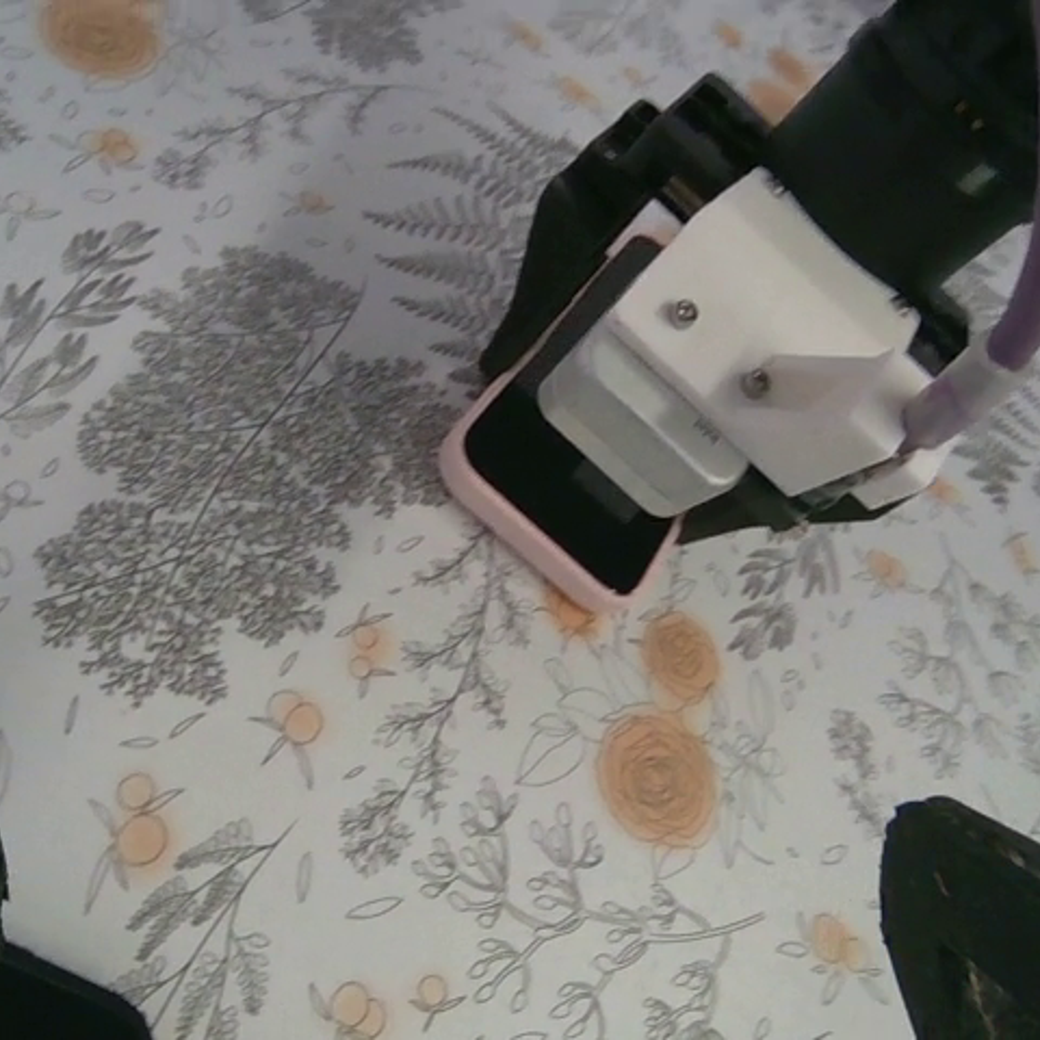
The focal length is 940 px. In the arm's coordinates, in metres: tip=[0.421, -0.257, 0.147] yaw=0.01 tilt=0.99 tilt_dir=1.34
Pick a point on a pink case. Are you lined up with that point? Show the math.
Pink case: pixel (471, 488)
Spot straight below the gripper: (228, 957)
Gap right in the image ≈ 0.057 m
Gap up in the image ≈ 0.126 m
Image right, in the arm's axes = (cos(yaw), sin(yaw)) = (cos(0.01), sin(0.01)) = (1.000, 0.010)
Image up, in the arm's axes = (-sin(yaw), cos(yaw)) = (-0.010, 1.000)
Move = gap right × image right + gap up × image up = 0.057 × (1.000, 0.010) + 0.126 × (-0.010, 1.000) = (0.056, 0.127) m
New position = tip + move = (0.421, -0.257) + (0.056, 0.127) = (0.477, -0.130) m
Distance to move = √(0.056² + 0.127²) = 0.139 m
Lined up (within 0.02 m)? 0.139 ≥ 0.02, so no
